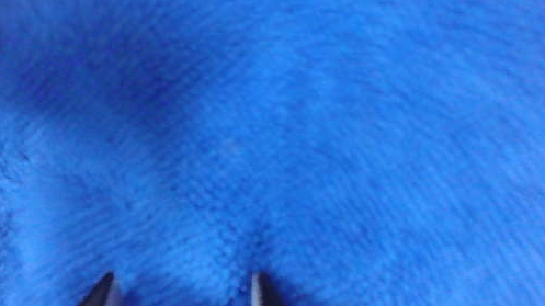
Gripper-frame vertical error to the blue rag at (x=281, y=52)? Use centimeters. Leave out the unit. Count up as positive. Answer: 4.1
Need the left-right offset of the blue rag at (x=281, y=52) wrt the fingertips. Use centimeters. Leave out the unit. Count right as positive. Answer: 1.7
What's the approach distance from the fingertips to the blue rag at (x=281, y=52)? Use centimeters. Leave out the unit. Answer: 1.5
